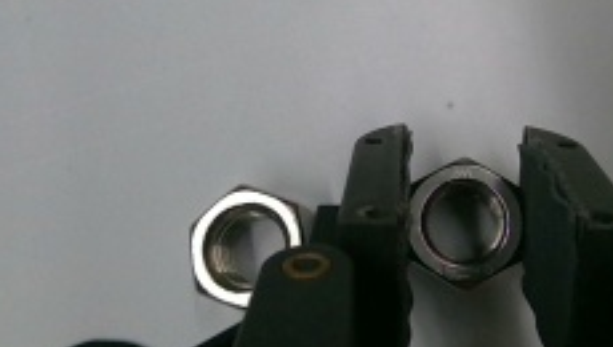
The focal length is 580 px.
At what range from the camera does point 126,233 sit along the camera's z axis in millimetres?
125

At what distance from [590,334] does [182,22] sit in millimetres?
105

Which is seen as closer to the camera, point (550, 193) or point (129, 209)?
point (550, 193)

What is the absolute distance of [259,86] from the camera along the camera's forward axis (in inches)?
4.97

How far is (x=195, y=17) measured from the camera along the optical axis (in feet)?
0.437

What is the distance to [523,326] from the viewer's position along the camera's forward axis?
0.105m

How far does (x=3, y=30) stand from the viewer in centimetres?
14.2

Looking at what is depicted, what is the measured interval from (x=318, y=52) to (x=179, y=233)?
0.154ft

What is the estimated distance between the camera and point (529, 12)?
0.386 feet

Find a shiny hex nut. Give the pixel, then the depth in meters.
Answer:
(465, 222), 0.089 meters

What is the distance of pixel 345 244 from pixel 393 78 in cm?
5.8

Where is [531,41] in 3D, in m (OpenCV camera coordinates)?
(0.048, -0.028, 0.116)

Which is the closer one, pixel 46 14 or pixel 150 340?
pixel 150 340

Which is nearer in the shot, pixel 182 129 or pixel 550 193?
pixel 550 193

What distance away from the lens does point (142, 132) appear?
129 millimetres

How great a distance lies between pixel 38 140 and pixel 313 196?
0.199ft

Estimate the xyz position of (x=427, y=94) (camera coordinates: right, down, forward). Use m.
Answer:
(0.025, -0.016, 0.118)

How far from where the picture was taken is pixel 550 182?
0.075 meters
